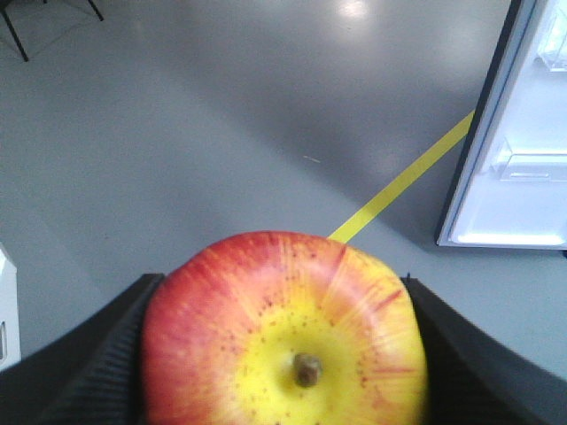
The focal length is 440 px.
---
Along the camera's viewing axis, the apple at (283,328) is 0.09 meters out.
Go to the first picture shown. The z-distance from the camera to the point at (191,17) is 2.36 meters.
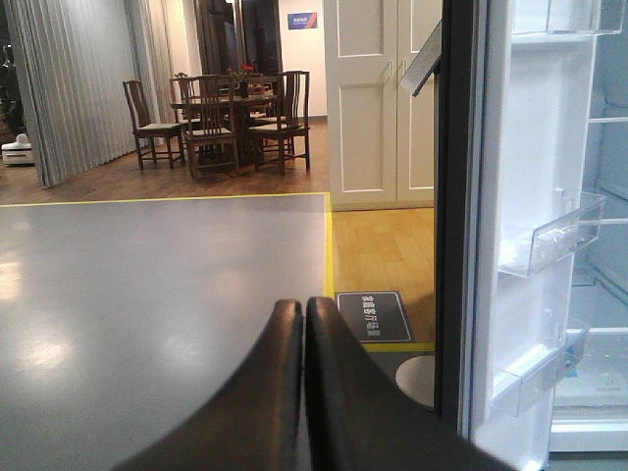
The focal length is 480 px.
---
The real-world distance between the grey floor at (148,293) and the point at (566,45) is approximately 2.10 meters.
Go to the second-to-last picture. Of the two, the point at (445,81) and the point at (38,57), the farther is the point at (38,57).
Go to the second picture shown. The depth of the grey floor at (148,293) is 2.41 meters.
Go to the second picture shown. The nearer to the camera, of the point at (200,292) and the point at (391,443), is the point at (391,443).
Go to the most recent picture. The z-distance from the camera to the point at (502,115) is 0.73 meters.
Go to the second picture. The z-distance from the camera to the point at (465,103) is 0.75 meters.
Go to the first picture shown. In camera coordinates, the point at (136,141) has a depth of 1.73 meters.
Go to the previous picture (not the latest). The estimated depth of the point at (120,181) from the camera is 1.58 meters.
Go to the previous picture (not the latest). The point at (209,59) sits 2.08 meters from the camera.
